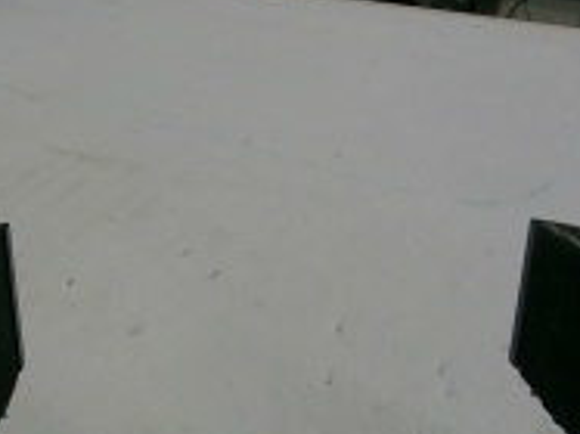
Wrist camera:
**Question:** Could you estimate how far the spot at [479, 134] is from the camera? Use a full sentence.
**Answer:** The image puts the spot at [479, 134] at a depth of 28.7 centimetres.

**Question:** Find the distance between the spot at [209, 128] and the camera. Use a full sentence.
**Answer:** The scene depth at the spot at [209, 128] is 28.8 centimetres.

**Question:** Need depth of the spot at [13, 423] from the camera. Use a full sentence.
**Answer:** The spot at [13, 423] sits 15.4 centimetres from the camera.

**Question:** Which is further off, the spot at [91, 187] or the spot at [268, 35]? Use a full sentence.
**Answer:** As for the spot at [91, 187] and the spot at [268, 35], the farther away is the spot at [268, 35].

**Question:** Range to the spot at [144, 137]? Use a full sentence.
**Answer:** The camera sees the spot at [144, 137] at a depth of 28.0 centimetres.

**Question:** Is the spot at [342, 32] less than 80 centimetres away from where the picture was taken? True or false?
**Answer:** true

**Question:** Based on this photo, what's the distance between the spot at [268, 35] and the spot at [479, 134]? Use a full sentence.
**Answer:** The vector from the spot at [268, 35] to the spot at [479, 134] has a length of 15.4 centimetres.

